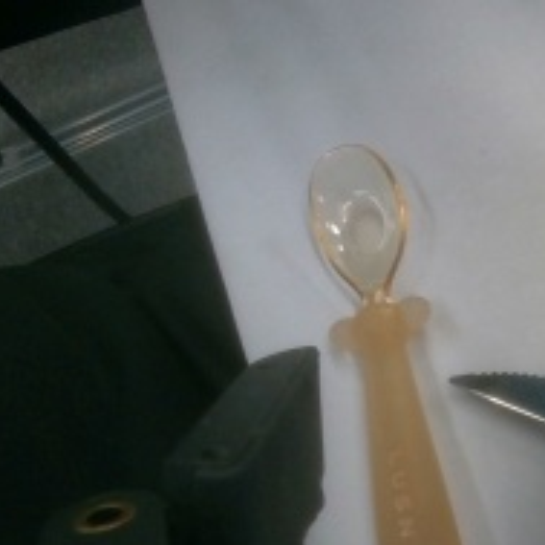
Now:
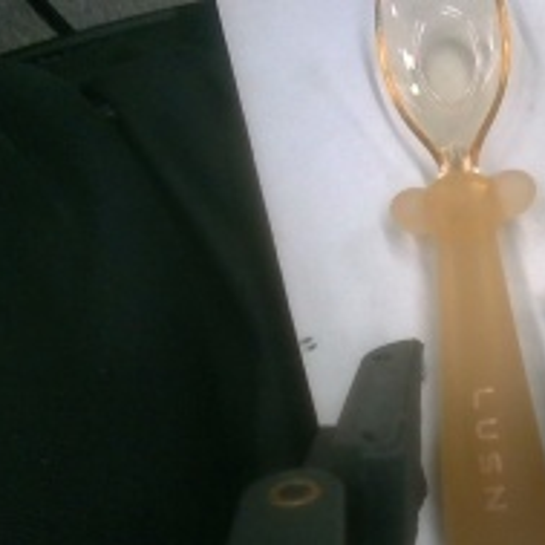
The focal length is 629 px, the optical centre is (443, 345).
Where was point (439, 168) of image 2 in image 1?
[362, 302]
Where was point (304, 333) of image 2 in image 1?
hidden
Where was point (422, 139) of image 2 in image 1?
[350, 283]
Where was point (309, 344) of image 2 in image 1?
hidden
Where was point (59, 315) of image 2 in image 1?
[96, 446]
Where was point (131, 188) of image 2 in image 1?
[148, 347]
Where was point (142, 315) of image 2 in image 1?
[158, 439]
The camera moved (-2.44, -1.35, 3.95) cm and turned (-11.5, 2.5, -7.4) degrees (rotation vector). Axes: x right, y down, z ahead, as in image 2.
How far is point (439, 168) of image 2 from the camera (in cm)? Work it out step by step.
Match in image 1: (362, 302)
Lens distortion: small
With the camera's turn undone = (362, 302) rotated by (11.5, -2.5, 7.4) degrees = (345, 159)
Disparity in x = 345 - 439 = -94 px
Pixels from centre = 345 - 443 = -98 px
Depth = (focal length · move right - pixels from centre · move ahead) / disparity = (629 · (-2.44) - (-98) · 3.95) / (-94) = (-1534.76 - (-387.1)) / (-94) = -1147.66 / (-94) = 12.2 cm
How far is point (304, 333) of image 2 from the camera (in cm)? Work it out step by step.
Match in image 1: hidden, so can't triangulate
Depth by eye ≈ 12.2 cm
